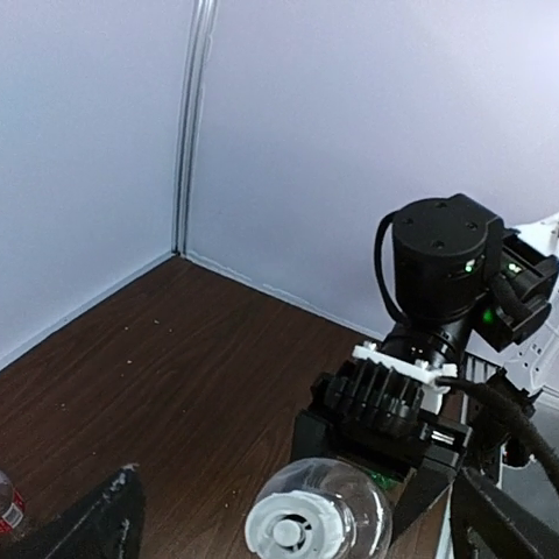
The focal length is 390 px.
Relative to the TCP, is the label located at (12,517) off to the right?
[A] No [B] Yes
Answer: [A]
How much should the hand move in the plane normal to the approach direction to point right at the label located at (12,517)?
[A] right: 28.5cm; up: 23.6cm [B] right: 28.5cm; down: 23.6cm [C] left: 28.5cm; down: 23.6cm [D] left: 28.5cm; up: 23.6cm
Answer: [C]
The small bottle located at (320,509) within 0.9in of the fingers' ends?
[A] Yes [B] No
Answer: [B]
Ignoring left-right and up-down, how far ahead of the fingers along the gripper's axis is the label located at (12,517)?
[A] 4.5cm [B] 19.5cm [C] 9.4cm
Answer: [C]
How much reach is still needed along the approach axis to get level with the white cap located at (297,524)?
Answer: 1.9cm.
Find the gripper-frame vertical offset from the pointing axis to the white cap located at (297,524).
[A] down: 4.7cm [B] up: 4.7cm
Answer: [A]
